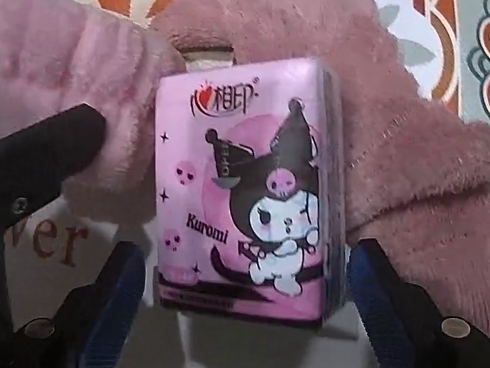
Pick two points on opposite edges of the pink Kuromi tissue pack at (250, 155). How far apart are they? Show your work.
Actual span ≈ 6.5 cm
Edges: (250, 64), (250, 317)
Apparent span = 317 - 64 = 253 px
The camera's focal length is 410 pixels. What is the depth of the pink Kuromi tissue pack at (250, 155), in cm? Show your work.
Depth = focal length * actual span / apparent span = 410 * 6.5 / 253 = 10.5 cm
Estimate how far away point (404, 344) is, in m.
0.072
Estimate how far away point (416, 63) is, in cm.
14.6
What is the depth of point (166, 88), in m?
0.117
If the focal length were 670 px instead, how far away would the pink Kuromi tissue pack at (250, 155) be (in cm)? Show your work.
Depth = focal length * actual span / apparent span = 670 * 6.5 / 253 = 17.2 cm
